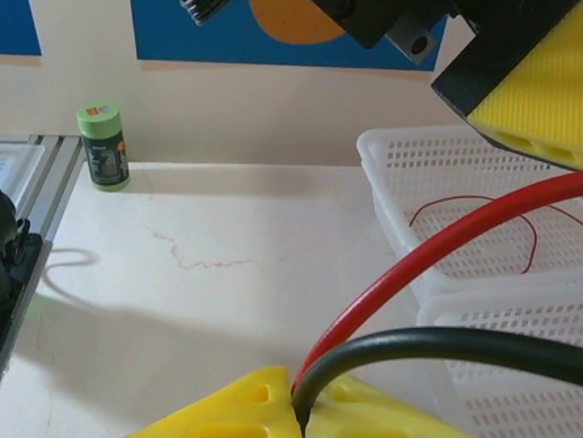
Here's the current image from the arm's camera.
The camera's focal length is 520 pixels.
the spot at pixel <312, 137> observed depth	79cm
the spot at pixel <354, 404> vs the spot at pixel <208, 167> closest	the spot at pixel <354, 404>
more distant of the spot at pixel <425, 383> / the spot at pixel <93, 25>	the spot at pixel <93, 25>
